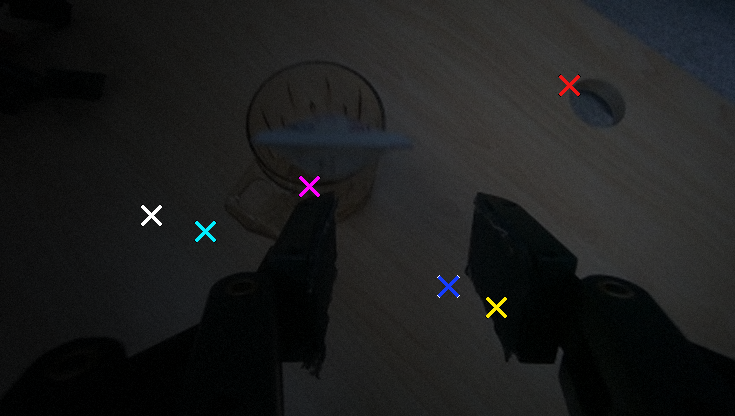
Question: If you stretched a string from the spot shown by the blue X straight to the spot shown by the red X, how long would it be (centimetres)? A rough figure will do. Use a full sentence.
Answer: The 3D distance between the spot shown by the blue X and the spot shown by the red X comes to 22 centimeters.

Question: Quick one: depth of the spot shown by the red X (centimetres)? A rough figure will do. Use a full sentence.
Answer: The estimated depth of the spot shown by the red X from the camera is 34 centimeters.

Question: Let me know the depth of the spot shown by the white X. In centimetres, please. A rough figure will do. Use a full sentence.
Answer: The estimated depth of the spot shown by the white X from the camera is 29 centimeters.

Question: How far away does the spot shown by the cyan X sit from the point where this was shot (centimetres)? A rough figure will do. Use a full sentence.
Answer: The photo places the spot shown by the cyan X at a depth of 29 centimeters.

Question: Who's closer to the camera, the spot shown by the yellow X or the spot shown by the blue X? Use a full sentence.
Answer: Between the spot shown by the yellow X and the spot shown by the blue X, the lens is nearest to the spot shown by the yellow X.

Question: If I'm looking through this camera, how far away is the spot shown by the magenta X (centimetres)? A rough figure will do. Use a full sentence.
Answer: The spot shown by the magenta X is at a depth of 20 centimeters.

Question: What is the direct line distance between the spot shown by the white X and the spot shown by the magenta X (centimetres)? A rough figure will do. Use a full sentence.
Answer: Going straight from the spot shown by the white X to the spot shown by the magenta X covers 17 centimeters.

